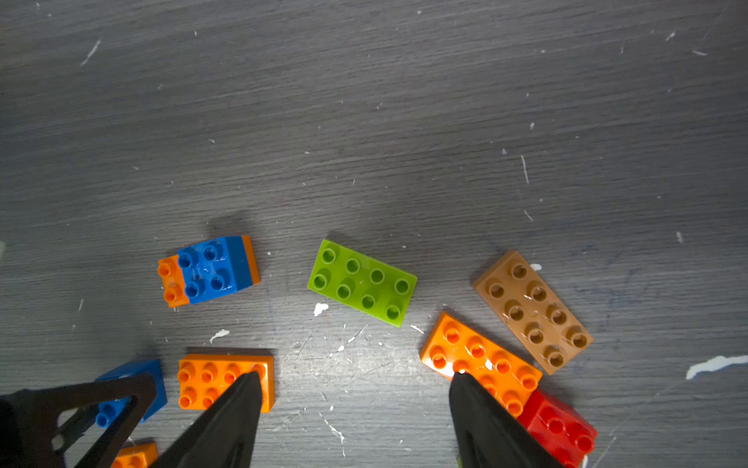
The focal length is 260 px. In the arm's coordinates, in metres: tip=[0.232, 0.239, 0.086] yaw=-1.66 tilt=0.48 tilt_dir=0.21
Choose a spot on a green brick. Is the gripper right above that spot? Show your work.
Green brick: at (361, 281)
Going straight down, the gripper lands at: (381, 323)
Gap right in the image ≈ -0.012 m
Gap up in the image ≈ 0.024 m
Image right, in the arm's axes = (cos(yaw), sin(yaw)) = (cos(-1.66), sin(-1.66)) = (-0.089, -0.996)
Image up, in the arm's axes = (-sin(yaw), cos(yaw)) = (0.996, -0.089)
Move = gap right * image right + gap up * image up = -0.012 * (-0.089, -0.996) + 0.024 * (0.996, -0.089) = (0.025, 0.010) m
Target = tip + move = (0.232, 0.239) + (0.025, 0.010) = (0.257, 0.249) m
Length of the move = sqrt(0.025^2 + 0.010^2) = 0.027 m
Lined up (within 0.02 m)? 0.027 >= 0.02, so no
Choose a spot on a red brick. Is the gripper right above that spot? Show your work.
Red brick: at (559, 425)
Going straight down, the gripper lands at: (381, 323)
Gap right in the image ≈ 0.096 m
Gap up in the image ≈ -0.044 m
Image right, in the arm's axes = (cos(yaw), sin(yaw)) = (cos(-1.66), sin(-1.66)) = (-0.089, -0.996)
Image up, in the arm's axes = (-sin(yaw), cos(yaw)) = (0.996, -0.089)
Move = gap right * image right + gap up * image up = 0.096 * (-0.089, -0.996) + (-0.044) * (0.996, -0.089) = (-0.052, -0.092) m
Target = tip + move = (0.232, 0.239) + (-0.052, -0.092) = (0.180, 0.147) m
Length of the move = sqrt((-0.052)^2 + (-0.092)^2) = 0.106 m
Lined up (within 0.02 m)? 0.106 >= 0.02, so no
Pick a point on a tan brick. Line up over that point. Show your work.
Tan brick: at (534, 312)
Going straight down, the gripper lands at: (381, 323)
Gap right in the image ≈ 0.087 m
Gap up in the image ≈ 0.010 m
Image right, in the arm's axes = (cos(yaw), sin(yaw)) = (cos(-1.66), sin(-1.66)) = (-0.089, -0.996)
Image up, in the arm's axes = (-sin(yaw), cos(yaw)) = (0.996, -0.089)
Move = gap right * image right + gap up * image up = 0.087 * (-0.089, -0.996) + 0.010 * (0.996, -0.089) = (0.002, -0.088) m
Target = tip + move = (0.232, 0.239) + (0.002, -0.088) = (0.234, 0.151) m
Length of the move = sqrt(0.002^2 + (-0.088)^2) = 0.088 m
Already lined up (within 0.02 m)? 0.088 >= 0.02, so no
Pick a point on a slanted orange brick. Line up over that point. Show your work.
Slanted orange brick: at (480, 360)
Going straight down, the gripper lands at: (381, 323)
Gap right in the image ≈ 0.058 m
Gap up in the image ≈ -0.018 m
Image right, in the arm's axes = (cos(yaw), sin(yaw)) = (cos(-1.66), sin(-1.66)) = (-0.089, -0.996)
Image up, in the arm's axes = (-sin(yaw), cos(yaw)) = (0.996, -0.089)
Move = gap right * image right + gap up * image up = 0.058 * (-0.089, -0.996) + (-0.018) * (0.996, -0.089) = (-0.023, -0.056) m
Target = tip + move = (0.232, 0.239) + (-0.023, -0.056) = (0.209, 0.183) m
Length of the move = sqrt((-0.023)^2 + (-0.056)^2) = 0.061 m
Already lined up (within 0.02 m)? 0.061 >= 0.02, so no
